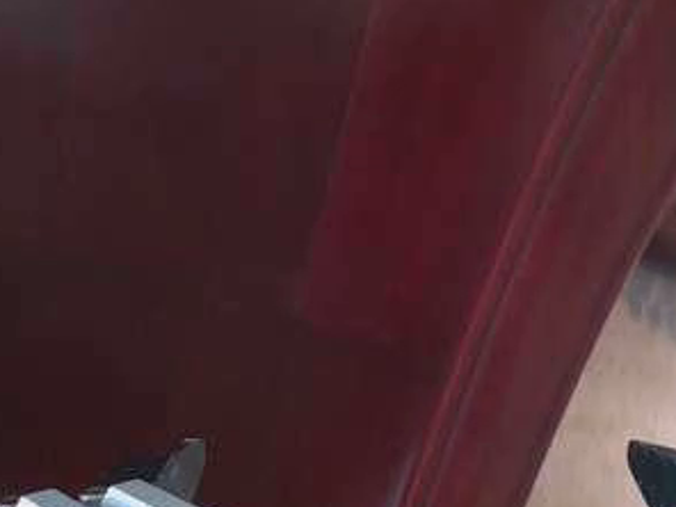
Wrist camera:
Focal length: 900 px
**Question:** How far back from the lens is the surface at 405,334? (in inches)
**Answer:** 38.3

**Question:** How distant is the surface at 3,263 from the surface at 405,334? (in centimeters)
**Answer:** 42.9

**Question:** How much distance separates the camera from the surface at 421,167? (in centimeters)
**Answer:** 87.1

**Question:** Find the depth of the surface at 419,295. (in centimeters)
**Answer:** 94.5

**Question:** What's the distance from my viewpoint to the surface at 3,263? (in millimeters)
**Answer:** 942

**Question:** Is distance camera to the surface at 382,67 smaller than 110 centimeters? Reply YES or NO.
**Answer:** YES

